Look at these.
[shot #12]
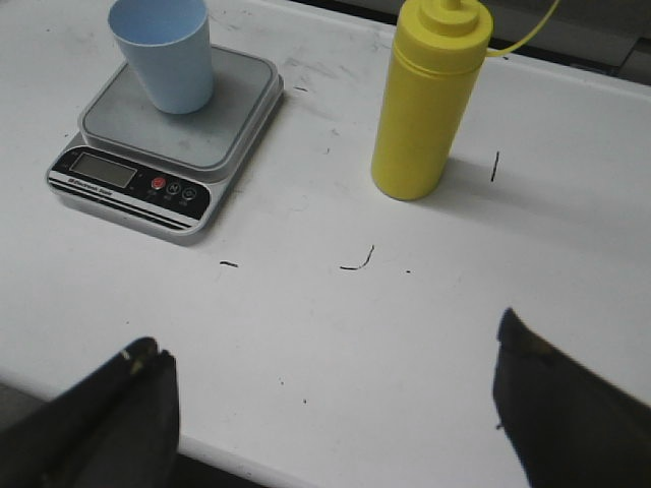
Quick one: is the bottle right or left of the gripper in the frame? Right.
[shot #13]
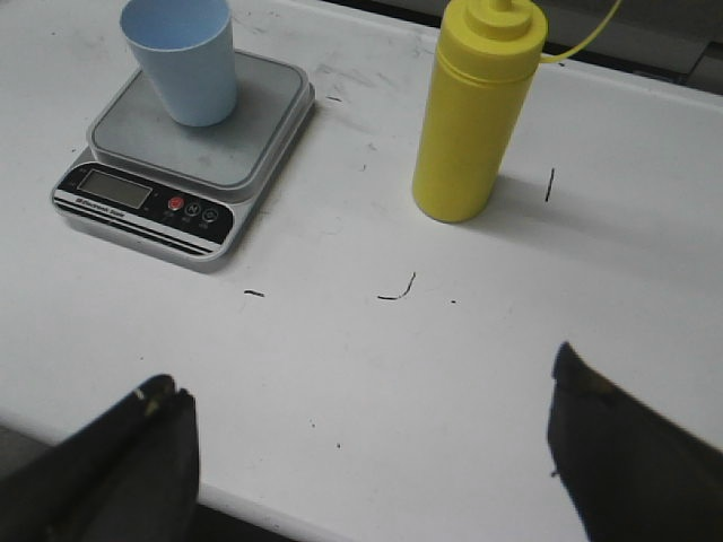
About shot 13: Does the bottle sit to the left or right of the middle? Right.
